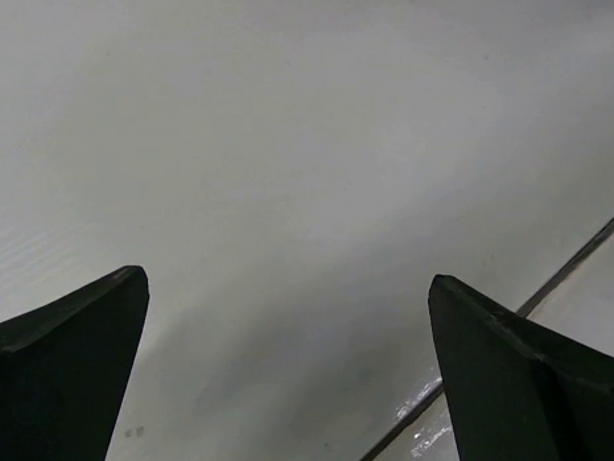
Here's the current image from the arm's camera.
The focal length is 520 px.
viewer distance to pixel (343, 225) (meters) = 0.29
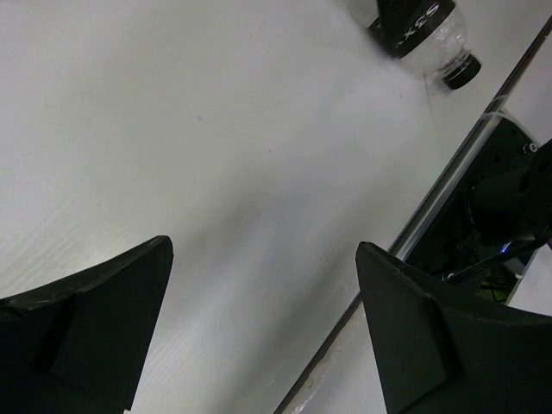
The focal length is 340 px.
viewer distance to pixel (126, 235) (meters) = 0.24
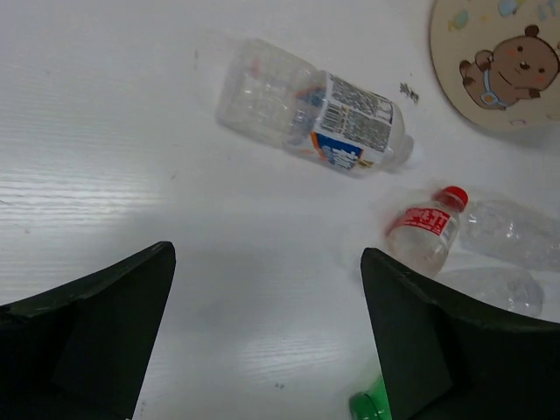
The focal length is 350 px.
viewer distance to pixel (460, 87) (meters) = 0.38
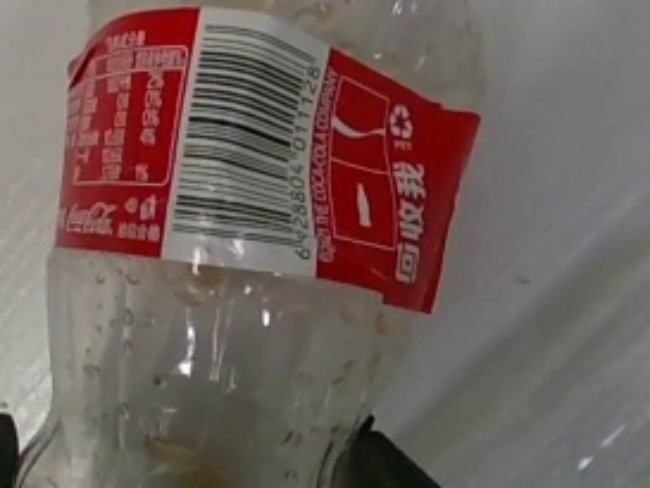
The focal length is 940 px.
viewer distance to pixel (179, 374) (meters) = 0.12
